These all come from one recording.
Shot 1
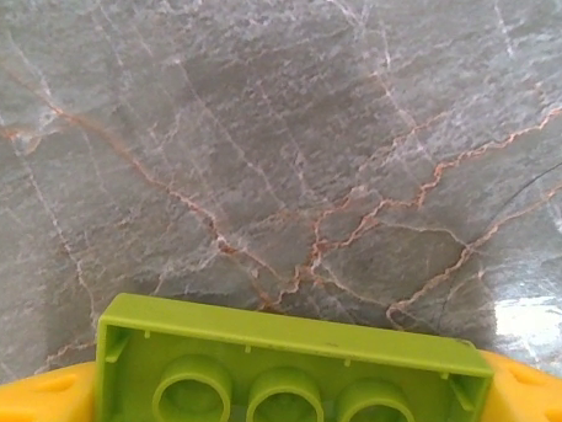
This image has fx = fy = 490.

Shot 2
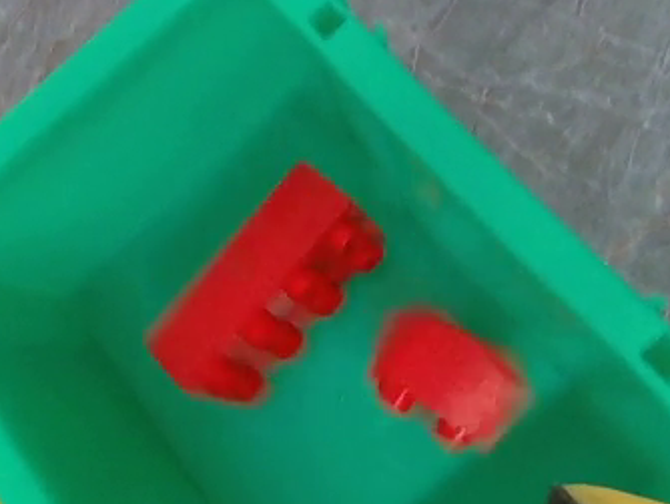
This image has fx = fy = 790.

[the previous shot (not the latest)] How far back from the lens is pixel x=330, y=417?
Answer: 8.5 cm, roughly.
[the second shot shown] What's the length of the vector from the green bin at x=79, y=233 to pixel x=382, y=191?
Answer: Looks like 8.6 cm.
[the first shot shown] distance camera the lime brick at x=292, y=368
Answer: Depth: 8.2 cm.
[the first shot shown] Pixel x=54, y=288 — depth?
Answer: Pixel x=54, y=288 sits about 8.9 cm away.
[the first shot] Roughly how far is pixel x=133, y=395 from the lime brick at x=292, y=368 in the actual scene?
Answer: 2.8 cm
